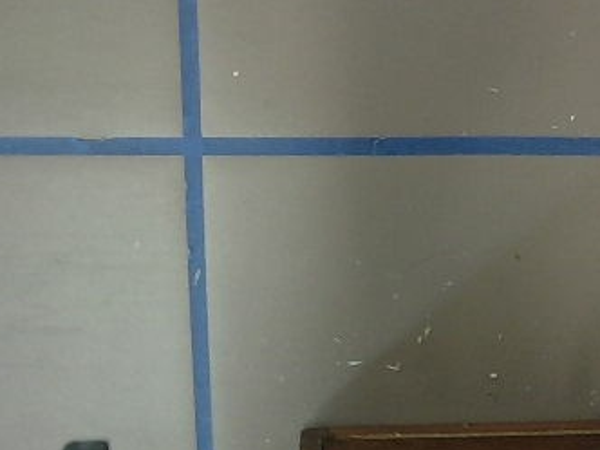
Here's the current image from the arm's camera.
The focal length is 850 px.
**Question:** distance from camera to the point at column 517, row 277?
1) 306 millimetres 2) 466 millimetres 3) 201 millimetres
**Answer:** 2)

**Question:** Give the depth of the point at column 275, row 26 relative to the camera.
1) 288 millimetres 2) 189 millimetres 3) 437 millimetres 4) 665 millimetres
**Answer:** 3)

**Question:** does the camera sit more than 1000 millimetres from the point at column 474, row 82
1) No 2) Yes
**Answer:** 1)

